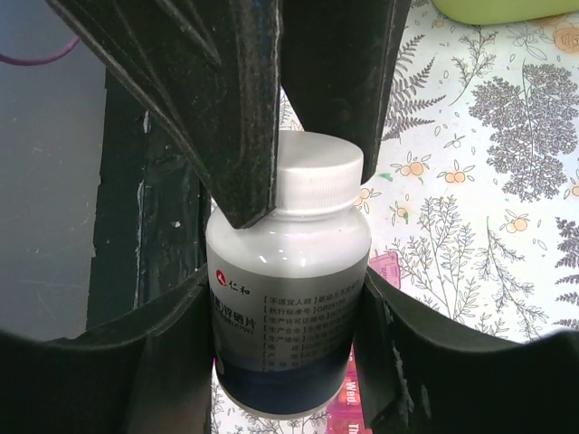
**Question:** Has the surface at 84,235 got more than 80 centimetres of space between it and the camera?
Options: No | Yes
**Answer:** No

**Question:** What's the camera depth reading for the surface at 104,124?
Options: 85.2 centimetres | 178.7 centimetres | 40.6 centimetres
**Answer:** 40.6 centimetres

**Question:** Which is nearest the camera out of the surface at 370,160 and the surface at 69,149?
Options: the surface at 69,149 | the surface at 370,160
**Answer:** the surface at 370,160

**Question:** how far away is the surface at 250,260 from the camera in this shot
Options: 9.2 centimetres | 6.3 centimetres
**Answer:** 9.2 centimetres

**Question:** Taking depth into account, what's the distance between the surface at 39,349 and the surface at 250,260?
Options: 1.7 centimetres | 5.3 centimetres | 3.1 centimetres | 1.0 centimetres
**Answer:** 5.3 centimetres

